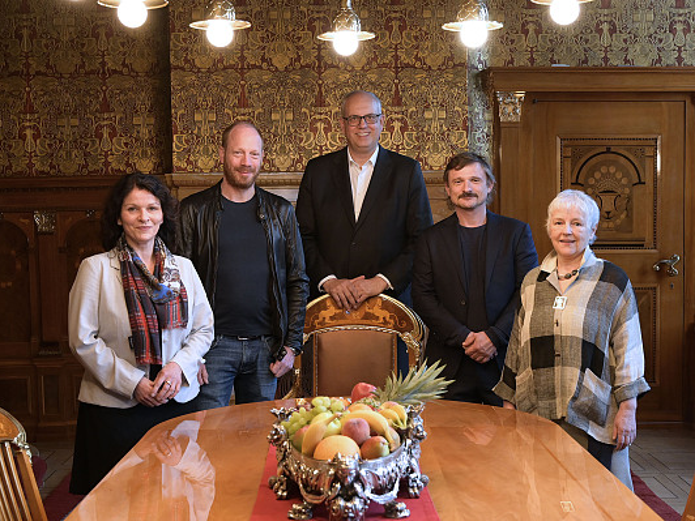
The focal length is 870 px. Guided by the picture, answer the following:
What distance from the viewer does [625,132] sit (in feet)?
19.6

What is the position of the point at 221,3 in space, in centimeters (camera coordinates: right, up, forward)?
(-46, 95, 322)

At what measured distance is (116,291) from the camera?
3.17m

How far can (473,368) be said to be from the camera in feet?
12.0

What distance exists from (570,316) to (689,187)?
339 centimetres

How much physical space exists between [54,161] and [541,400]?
13.2 ft

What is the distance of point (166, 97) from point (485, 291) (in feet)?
10.1

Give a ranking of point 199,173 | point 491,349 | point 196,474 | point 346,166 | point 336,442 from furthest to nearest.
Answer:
point 199,173 > point 346,166 > point 491,349 > point 196,474 > point 336,442

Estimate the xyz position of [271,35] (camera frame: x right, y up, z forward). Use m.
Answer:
(-0.49, 1.44, 5.61)

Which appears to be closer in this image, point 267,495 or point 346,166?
point 267,495

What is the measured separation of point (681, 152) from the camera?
5.98 metres

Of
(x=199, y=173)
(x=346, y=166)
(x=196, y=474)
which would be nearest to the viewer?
(x=196, y=474)

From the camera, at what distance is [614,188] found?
6.00m

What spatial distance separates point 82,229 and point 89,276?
294 cm

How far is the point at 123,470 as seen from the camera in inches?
86.6

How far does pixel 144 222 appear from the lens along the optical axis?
324cm

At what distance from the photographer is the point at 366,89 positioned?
5632 mm

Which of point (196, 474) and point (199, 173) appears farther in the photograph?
point (199, 173)

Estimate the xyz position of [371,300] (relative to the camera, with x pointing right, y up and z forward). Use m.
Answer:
(0.10, -0.16, 3.48)

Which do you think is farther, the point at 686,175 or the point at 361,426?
the point at 686,175

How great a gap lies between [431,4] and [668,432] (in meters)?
3.28

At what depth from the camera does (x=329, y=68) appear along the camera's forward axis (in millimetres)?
5634

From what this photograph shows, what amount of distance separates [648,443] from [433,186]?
2182 millimetres
